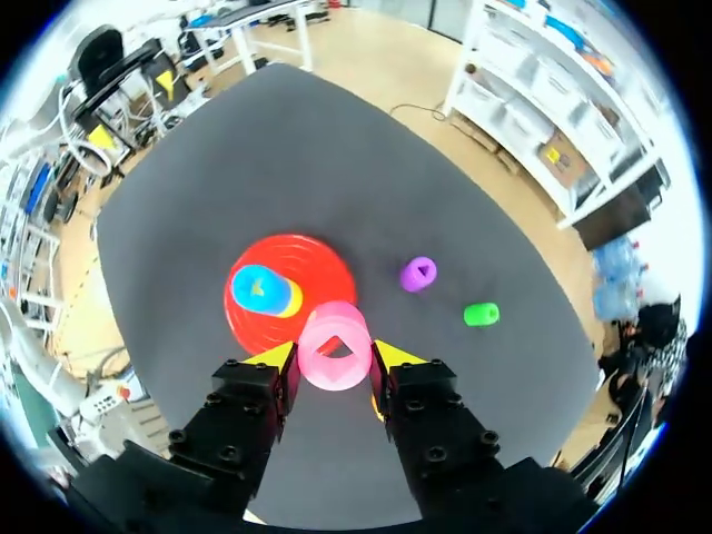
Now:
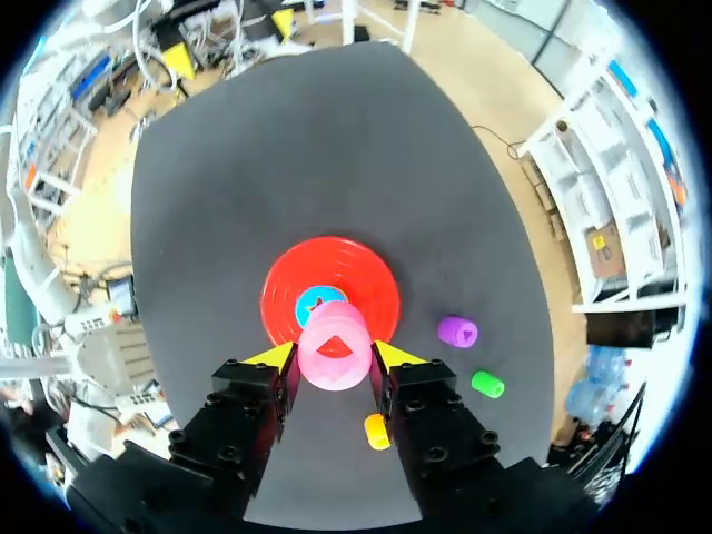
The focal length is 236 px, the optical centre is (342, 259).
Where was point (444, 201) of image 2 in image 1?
[360, 170]
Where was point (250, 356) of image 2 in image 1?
hidden
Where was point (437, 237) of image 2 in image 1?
[365, 202]
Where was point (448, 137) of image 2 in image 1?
[348, 117]
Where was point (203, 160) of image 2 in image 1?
[151, 221]
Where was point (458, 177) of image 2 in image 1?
[367, 145]
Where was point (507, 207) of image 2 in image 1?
[425, 151]
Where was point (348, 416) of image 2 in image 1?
[352, 401]
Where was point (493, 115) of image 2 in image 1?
[408, 89]
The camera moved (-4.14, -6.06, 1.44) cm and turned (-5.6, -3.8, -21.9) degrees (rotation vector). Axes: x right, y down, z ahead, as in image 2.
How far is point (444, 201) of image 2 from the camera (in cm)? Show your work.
In image 1: (360, 170)
Lens distortion: too large to triangulate
Depth by eye ≈ 31.0 cm
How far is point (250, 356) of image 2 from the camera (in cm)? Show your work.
In image 1: hidden, so can't triangulate
Depth by eye ≈ 28.4 cm
